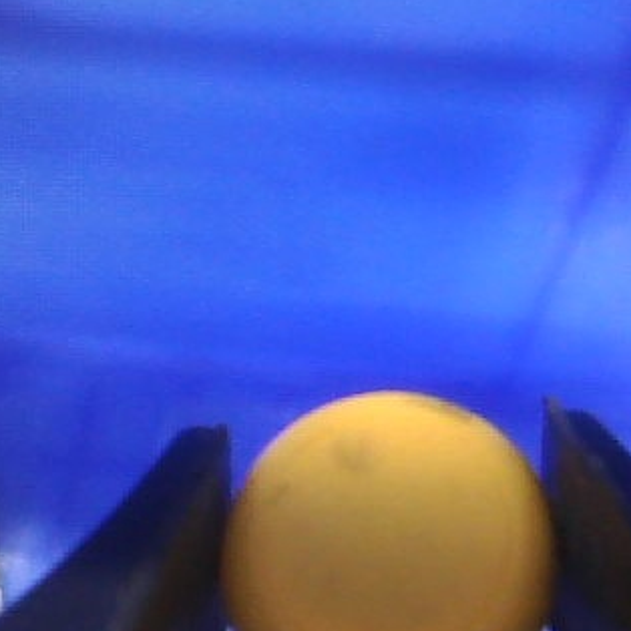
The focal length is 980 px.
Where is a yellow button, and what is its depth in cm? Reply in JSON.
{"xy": [388, 553], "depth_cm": 9.6}
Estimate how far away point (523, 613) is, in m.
0.097
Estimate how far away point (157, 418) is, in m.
0.196
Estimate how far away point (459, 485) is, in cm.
9.9
